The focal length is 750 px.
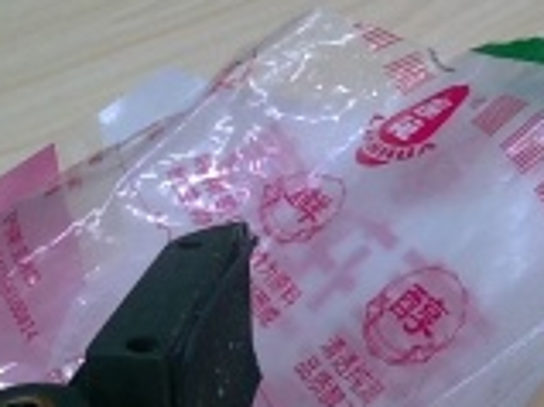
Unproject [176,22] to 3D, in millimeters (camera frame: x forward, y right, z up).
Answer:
(310, -36, 70)

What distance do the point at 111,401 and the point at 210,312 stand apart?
0.015 meters

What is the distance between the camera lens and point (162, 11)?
1.041 feet

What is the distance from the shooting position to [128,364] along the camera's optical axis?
7.6cm

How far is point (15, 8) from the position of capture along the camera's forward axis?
1.107 ft

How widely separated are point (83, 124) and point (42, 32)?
68 millimetres

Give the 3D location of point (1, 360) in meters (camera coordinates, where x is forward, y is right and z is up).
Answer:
(0.161, -0.055, -0.033)

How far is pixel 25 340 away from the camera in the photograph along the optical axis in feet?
0.530

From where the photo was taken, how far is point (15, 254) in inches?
6.70

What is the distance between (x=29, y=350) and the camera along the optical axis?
16.0 cm

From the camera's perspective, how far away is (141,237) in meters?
0.164

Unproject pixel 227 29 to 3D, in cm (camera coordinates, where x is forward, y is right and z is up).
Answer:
(30.2, -1.6, 6.7)

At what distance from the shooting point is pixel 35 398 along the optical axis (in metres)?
0.076

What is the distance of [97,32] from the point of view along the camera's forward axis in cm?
31.4
